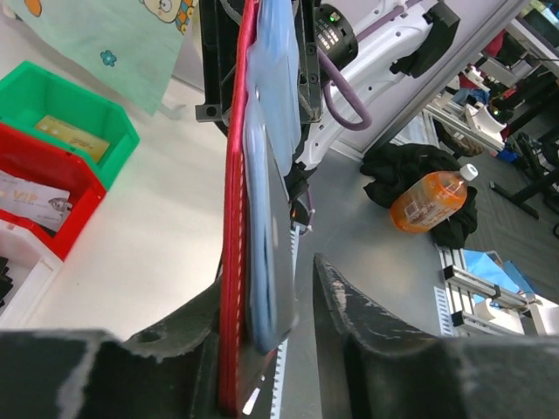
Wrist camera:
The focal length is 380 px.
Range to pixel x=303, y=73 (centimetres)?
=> 23.2 cm.
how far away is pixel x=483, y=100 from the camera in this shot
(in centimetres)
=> 149.6 cm.
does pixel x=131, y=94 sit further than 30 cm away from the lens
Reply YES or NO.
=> YES.
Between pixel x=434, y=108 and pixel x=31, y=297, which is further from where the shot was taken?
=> Pixel x=434, y=108.
